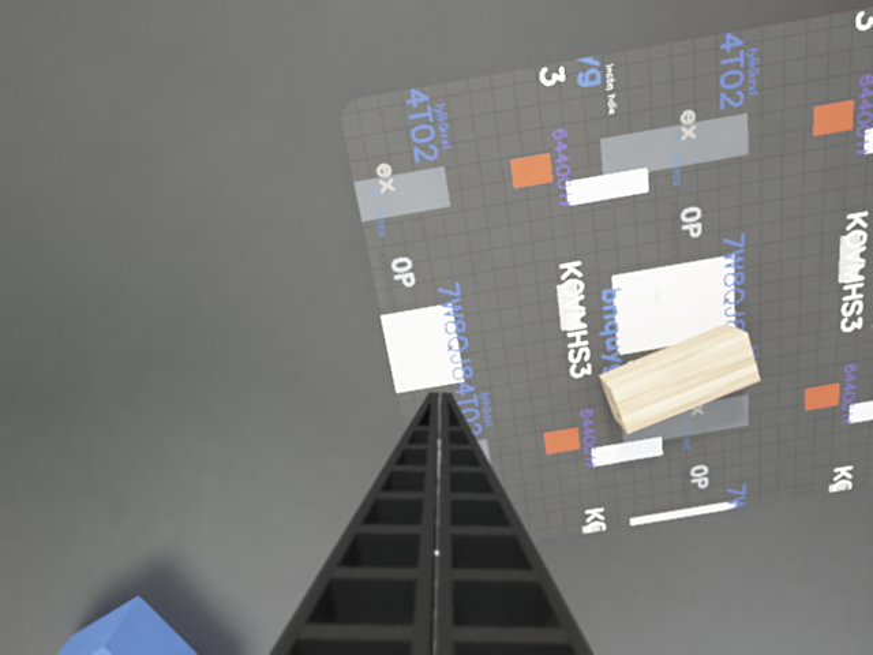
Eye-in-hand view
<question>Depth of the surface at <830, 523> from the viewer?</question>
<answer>0.357 meters</answer>
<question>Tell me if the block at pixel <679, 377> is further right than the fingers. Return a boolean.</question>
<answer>true</answer>
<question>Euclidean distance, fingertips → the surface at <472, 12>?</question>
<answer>0.219 meters</answer>
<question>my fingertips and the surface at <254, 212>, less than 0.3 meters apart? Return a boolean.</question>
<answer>true</answer>
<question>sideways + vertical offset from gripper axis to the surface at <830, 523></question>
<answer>right by 0.270 meters, then down by 0.162 meters</answer>
